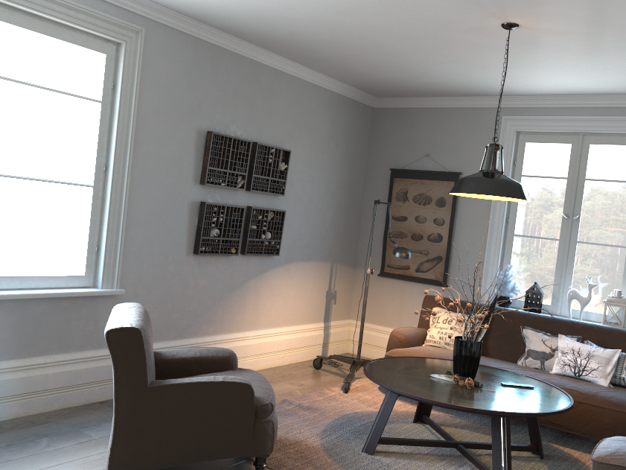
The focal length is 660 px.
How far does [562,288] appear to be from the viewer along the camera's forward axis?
19.4 ft

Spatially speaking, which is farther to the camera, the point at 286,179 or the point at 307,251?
the point at 307,251

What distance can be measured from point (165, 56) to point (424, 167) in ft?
9.93

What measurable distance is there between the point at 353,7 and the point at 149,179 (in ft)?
6.05

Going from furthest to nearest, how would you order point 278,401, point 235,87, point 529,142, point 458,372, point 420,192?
point 420,192 > point 529,142 > point 235,87 > point 278,401 > point 458,372

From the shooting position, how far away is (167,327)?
197 inches

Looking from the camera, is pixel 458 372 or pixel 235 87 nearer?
pixel 458 372

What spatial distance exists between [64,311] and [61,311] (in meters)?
0.02

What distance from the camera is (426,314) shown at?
5.96 meters

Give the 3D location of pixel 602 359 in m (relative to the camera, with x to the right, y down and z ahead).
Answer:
(2.12, 0.91, 4.83)

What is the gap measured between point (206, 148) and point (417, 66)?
1857 millimetres

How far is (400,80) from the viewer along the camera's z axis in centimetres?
602

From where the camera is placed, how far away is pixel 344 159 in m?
6.73

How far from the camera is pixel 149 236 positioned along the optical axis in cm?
477

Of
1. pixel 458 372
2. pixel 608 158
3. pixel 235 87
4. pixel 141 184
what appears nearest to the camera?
pixel 458 372

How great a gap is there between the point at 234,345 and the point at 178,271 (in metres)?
0.95

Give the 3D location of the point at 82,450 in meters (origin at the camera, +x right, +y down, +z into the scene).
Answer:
(-1.27, 1.19, 3.63)

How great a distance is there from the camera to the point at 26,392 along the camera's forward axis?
4.05 metres

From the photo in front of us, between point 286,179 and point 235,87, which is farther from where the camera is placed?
point 286,179

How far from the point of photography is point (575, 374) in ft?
16.1

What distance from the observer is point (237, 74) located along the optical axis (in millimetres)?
5328

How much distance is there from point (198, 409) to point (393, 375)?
4.47 feet

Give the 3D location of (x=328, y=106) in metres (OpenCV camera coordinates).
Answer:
(0.15, -1.24, 6.41)
